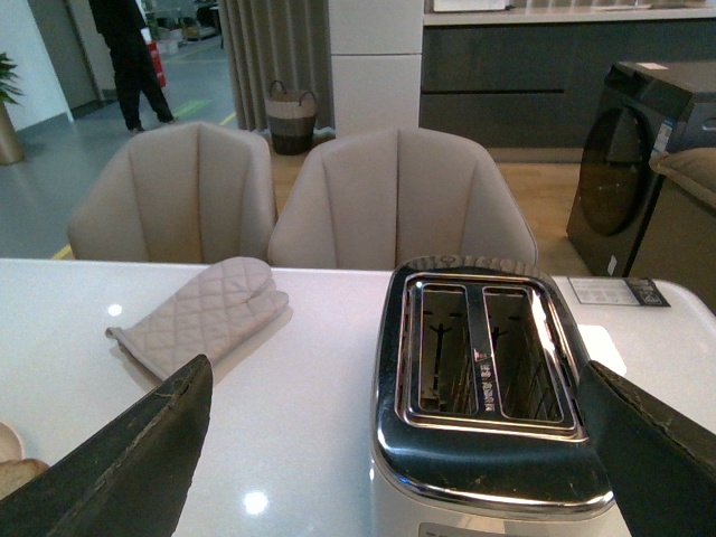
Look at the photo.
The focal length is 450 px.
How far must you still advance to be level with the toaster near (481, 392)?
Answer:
14 cm
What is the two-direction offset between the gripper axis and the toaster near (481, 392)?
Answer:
7 cm right, 15 cm down
